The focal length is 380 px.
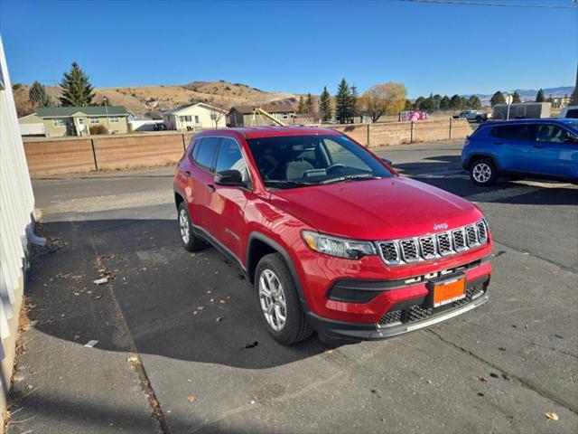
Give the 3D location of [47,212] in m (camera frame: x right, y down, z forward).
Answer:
(-5.90, -0.10, 9.33)

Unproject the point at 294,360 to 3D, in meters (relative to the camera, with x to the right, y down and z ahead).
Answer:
(0.05, 1.17, 3.13)

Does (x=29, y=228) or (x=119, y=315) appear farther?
(x=29, y=228)

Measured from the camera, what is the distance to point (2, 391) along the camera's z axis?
261cm

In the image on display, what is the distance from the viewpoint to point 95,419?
2.53 metres

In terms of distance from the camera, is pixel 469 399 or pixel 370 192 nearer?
pixel 469 399

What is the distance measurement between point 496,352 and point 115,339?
3.34 metres

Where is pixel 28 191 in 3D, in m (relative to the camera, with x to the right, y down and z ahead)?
(-5.13, -0.51, 7.52)

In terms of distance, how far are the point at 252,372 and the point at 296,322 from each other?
52 cm

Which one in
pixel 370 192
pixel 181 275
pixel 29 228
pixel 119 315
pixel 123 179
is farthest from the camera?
pixel 123 179

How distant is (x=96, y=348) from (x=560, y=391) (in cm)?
370

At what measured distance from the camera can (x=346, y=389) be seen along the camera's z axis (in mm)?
2779

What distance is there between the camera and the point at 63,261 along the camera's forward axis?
5684 millimetres

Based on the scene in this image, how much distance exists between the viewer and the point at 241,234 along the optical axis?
3721 mm

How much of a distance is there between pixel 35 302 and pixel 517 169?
10359 mm

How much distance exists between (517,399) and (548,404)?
185mm

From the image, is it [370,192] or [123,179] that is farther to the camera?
[123,179]

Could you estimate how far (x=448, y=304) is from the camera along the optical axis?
2.87m

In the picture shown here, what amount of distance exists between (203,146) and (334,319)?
343cm

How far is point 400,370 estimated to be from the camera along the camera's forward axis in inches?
117

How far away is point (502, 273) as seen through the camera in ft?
15.8

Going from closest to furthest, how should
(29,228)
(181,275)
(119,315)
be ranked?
1. (119,315)
2. (181,275)
3. (29,228)

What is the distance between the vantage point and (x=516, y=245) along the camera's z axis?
5797mm
